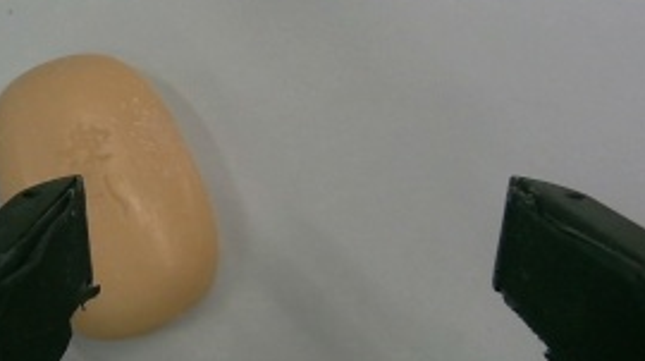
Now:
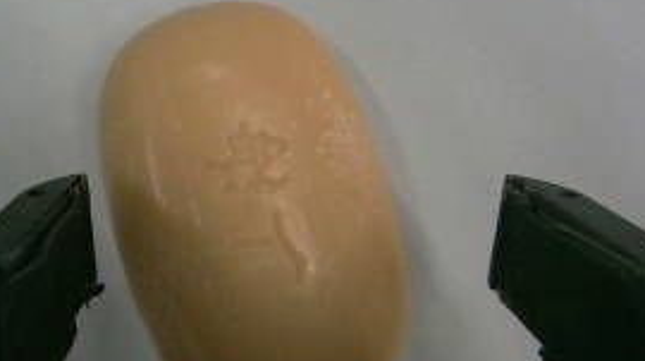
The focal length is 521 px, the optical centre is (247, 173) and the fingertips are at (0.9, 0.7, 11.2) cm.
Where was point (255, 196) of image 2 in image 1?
[90, 167]
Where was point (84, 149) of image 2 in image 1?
out of view
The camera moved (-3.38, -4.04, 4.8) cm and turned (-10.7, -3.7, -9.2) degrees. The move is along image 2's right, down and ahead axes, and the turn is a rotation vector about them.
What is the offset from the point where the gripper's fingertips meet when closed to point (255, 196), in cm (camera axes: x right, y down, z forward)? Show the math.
In image 1: (90, 167)
Lens distortion: small
Corrected for the turn = (90, 167) rotated by (10.7, 3.7, 9.2) degrees = (134, 47)
Disparity in y = 47 - 196 = -149 px
Pixels from centre = 47 - 173 = -126 px
Depth = (focal length × move down - pixels from centre × move ahead) / disparity = (521 × (-4.04) - (-126) × 4.8) / (-149) = (-2104.84 - (-604.8)) / (-149) = -1500.04 / (-149) = 10.1 cm
Right of the camera = (x - centre x) × depth / focal length = (255 - 247) × 10.1 / 521 = 0.2 cm
Down from the camera = (y - centre y) × depth / focal length = (196 - 173) × 10.1 / 521 = 0.4 cm
From the fingertips = (right, down, depth) - fingertips = (0.2, 0.4, 10.1) - (0.9, 0.7, 11.2) = (-0.7, -0.3, -1.1) cm
Would the fingertips close on that exact spot? yes
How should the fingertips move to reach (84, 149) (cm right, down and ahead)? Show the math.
In image 1: out of view, so can't triangulate
Depth by eye ≈ 12.8 cm
Right of the camera = (x - centre x) × depth / focal length = (84 - 247) × 12.8 / 521 = -4.0 cm
Down from the camera = (y - centre y) × depth / focal length = (149 - 173) × 12.8 / 521 = -0.6 cm
From the fingertips = (right, down, depth) - fingertips = (-4.0, -0.6, 12.8) - (0.9, 0.7, 11.2) = (-4.9, -1.3, 1.6) cm
Would the fingertips close on that exact spot? no
